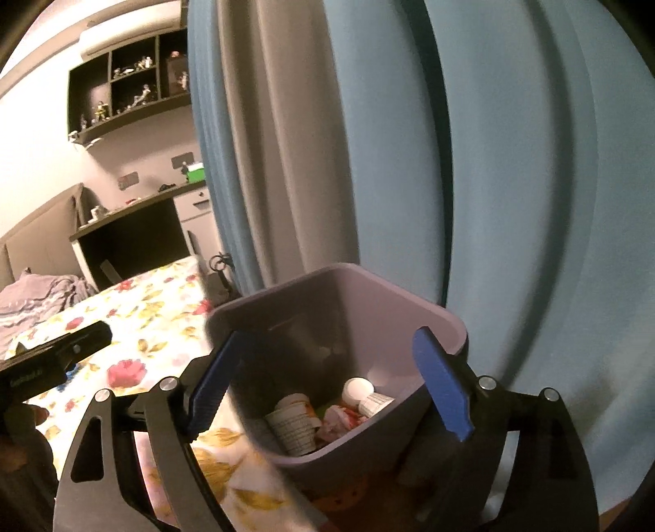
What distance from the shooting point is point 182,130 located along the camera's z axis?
1.470 m

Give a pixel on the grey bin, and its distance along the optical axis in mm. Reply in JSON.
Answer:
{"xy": [340, 295], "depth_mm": 404}

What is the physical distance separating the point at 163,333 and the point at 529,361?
1.613 feet

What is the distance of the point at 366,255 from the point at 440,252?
12.4 centimetres

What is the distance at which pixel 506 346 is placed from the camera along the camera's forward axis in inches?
6.98

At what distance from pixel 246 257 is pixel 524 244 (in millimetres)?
584

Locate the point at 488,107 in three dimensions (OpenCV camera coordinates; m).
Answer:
(0.118, -0.116, 0.128)

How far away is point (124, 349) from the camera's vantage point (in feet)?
1.007

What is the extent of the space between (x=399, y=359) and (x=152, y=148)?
2013 millimetres

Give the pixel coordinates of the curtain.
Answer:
(450, 143)

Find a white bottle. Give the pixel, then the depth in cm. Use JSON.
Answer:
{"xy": [362, 393], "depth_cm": 41.8}

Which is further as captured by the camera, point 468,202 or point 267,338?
point 267,338

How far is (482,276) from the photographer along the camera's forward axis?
0.191 metres

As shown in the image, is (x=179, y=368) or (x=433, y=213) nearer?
(x=433, y=213)

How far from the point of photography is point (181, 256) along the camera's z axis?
1367mm

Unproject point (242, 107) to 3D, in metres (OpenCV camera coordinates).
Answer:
(-0.146, -0.283, 0.364)

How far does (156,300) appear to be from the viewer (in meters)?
0.438

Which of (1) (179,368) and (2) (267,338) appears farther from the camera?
(2) (267,338)

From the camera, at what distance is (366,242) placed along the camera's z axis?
1.128 feet

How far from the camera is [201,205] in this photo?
4.134ft
